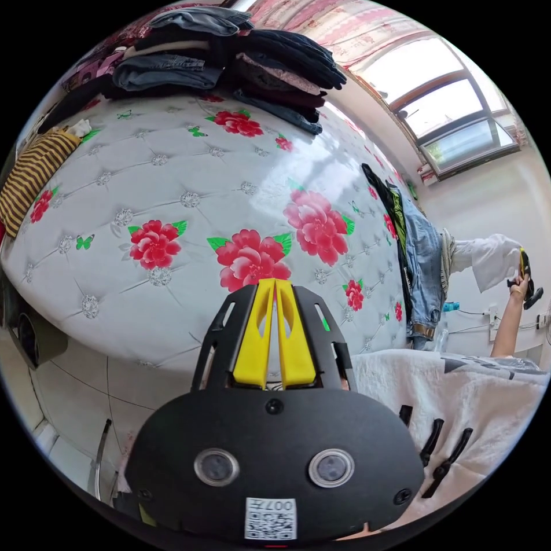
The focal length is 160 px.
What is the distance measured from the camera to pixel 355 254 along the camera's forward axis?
1.541ft

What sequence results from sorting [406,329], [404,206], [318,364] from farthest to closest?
1. [404,206]
2. [406,329]
3. [318,364]

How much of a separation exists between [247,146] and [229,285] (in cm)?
37.8

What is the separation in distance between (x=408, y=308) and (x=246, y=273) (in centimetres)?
79.7

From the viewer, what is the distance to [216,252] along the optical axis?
27.4 centimetres

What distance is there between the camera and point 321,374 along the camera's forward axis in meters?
0.06

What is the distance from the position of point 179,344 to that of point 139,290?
0.10 meters

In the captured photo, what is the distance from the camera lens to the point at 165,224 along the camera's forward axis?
0.781 ft

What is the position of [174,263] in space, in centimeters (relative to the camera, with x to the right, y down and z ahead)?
(-16.4, -2.1, 23.4)

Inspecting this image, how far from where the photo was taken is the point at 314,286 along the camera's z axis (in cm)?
36.0

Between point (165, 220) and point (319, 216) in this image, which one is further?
point (319, 216)

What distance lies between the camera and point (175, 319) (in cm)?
21.6

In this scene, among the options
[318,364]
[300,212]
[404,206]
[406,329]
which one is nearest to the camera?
[318,364]

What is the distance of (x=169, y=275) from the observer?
0.23 meters

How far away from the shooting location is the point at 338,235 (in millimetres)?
443

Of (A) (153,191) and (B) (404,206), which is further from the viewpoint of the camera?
(B) (404,206)

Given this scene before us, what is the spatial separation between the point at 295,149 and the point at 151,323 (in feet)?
2.06

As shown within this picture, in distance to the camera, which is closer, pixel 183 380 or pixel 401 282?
pixel 183 380

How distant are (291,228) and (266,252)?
0.305 feet

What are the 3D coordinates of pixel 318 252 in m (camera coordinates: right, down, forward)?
(0.104, -0.056, 0.388)

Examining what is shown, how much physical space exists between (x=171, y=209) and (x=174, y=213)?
0.035ft

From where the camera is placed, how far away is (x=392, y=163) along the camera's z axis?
1475 millimetres

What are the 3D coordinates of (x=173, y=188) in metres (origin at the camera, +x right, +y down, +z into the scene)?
(-0.196, -0.168, 0.253)
